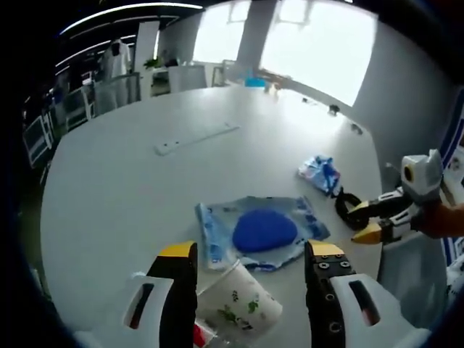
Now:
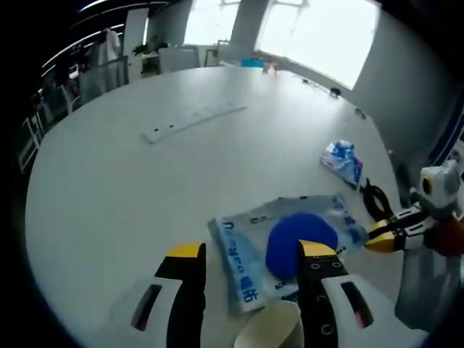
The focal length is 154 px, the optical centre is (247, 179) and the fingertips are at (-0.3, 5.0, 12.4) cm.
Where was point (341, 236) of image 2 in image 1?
[300, 230]
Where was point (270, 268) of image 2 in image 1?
[235, 243]
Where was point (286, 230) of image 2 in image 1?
[250, 219]
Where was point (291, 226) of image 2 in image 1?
[255, 217]
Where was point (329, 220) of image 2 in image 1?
[291, 217]
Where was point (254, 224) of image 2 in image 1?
[226, 212]
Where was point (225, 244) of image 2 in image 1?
[203, 219]
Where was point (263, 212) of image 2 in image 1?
[234, 205]
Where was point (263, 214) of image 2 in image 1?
[233, 206]
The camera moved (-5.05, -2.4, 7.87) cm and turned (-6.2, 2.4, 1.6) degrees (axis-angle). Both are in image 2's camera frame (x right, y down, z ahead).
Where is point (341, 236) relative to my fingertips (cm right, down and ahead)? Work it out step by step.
In image 1: (300, 230)
Lens distortion: too large to triangulate
Depth: about 18.8 cm
Right of the camera: about 14.0 cm
Down from the camera: about 8.6 cm
Offset = (right, down, depth) - fingertips = (14.0, 8.6, 18.8) - (-0.3, 5.0, 12.4) = (14.3, 3.6, 6.4) cm
Between the fingers? no
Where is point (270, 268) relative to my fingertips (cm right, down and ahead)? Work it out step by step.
In image 1: (235, 243)
Lens distortion: too large to triangulate
Depth: about 14.4 cm
Right of the camera: about 2.5 cm
Down from the camera: about 9.5 cm
Offset = (right, down, depth) - fingertips = (2.5, 9.5, 14.4) - (-0.3, 5.0, 12.4) = (2.8, 4.5, 2.0) cm
Between the fingers? no
